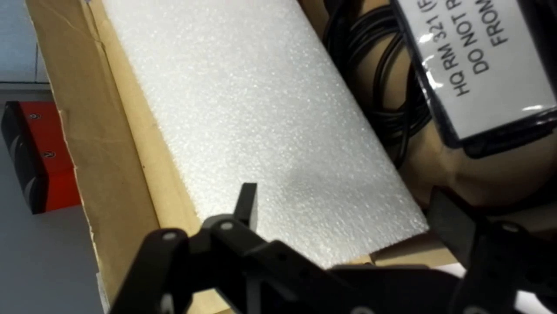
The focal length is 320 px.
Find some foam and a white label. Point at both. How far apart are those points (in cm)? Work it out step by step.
Foam: pixel (258, 114), depth: about 18.2 cm
White label: pixel (482, 63), depth: about 13.3 cm
Offset in the image plane: about 9.8 cm
Depth offset = 18.2 - 13.3 = 4.9 cm
Total distance = sqrt(offset in the image plane^2 + depth offset^2) = sqrt(9.8^2 + 4.9^2) = 11.0 cm
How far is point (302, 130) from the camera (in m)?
0.175
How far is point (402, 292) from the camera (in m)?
0.086
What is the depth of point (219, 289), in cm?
11.5
